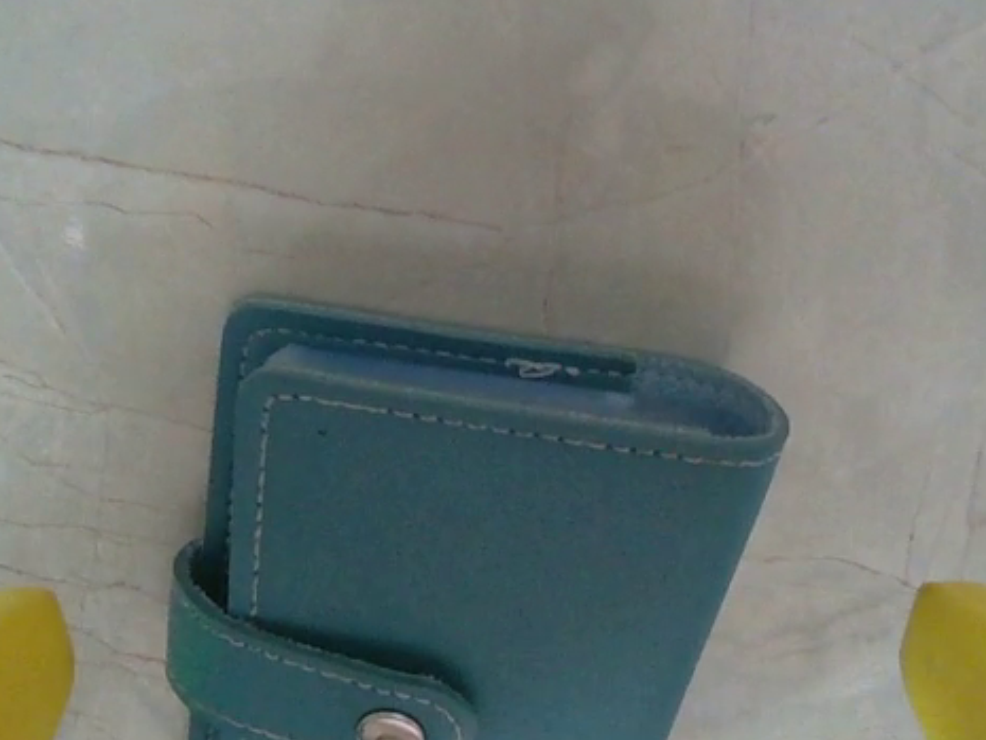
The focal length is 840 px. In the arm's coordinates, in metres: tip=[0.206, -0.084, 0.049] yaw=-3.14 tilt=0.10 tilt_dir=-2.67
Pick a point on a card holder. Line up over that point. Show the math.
Card holder: at (450, 588)
Spot straight below the gripper: (471, 536)
Error right in the image ≈ -0.003 m
Error up in the image ≈ -0.009 m
Image right, in the arm's axes = (cos(yaw), sin(yaw)) = (cos(-3.14), sin(-3.14)) = (-1.000, -0.002)
Image up, in the arm's axes = (-sin(yaw), cos(yaw)) = (0.002, -1.000)
Move = error right × image right + error up × image up = -0.003 × (-1.000, -0.002) + (-0.009) × (0.002, -1.000) = (0.003, 0.009) m
New position = tip + move = (0.206, -0.084) + (0.003, 0.009) = (0.209, -0.075) m
Distance to move = √(0.003² + 0.009²) = 0.009 m
Lined up before the move (within 0.02 m)? 0.009 < 0.02, so yes
